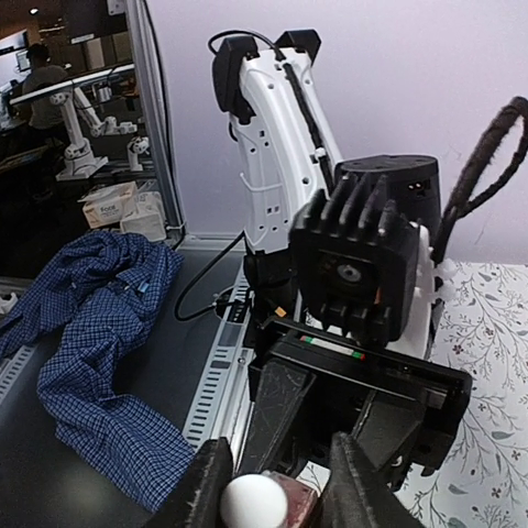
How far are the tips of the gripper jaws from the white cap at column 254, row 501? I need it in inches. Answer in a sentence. I estimate 0.7 inches.
